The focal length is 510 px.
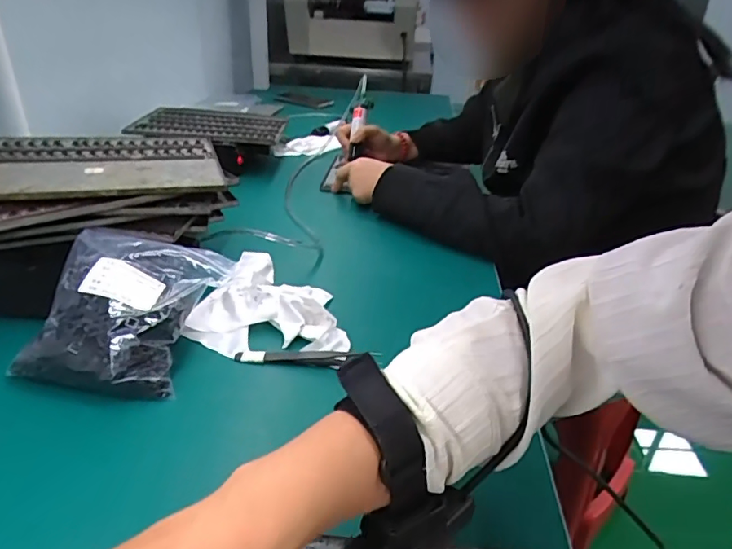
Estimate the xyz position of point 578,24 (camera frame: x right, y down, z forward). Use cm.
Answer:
(29.7, -35.1, 72.0)

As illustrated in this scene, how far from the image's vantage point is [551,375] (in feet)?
0.90

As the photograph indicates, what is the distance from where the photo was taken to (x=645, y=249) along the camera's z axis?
281 mm

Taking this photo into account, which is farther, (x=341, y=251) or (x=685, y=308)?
(x=341, y=251)

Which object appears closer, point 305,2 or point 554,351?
point 554,351

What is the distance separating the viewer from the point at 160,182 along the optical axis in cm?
52.9

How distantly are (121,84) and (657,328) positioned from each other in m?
1.66

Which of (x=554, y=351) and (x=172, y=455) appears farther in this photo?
(x=172, y=455)

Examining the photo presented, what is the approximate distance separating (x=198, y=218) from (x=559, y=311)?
0.38 meters

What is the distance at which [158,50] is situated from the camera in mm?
1404

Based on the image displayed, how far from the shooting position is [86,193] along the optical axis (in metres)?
0.49

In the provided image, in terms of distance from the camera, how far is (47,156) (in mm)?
569

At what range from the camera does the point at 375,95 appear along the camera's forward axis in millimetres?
1698

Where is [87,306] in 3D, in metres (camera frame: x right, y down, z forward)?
(-0.223, 0.026, 0.413)

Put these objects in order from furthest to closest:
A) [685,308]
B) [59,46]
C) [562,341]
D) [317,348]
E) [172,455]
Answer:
1. [59,46]
2. [317,348]
3. [172,455]
4. [562,341]
5. [685,308]

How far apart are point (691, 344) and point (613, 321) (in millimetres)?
36

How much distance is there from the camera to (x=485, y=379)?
0.887 feet

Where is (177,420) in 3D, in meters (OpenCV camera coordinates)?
(-0.145, 0.112, 0.396)

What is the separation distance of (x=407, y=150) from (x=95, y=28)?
1101 millimetres

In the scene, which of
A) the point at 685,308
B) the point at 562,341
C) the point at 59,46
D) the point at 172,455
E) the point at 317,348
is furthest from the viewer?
the point at 59,46

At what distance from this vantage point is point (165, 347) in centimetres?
42.6

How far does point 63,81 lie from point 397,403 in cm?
175.0

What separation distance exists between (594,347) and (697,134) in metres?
0.55
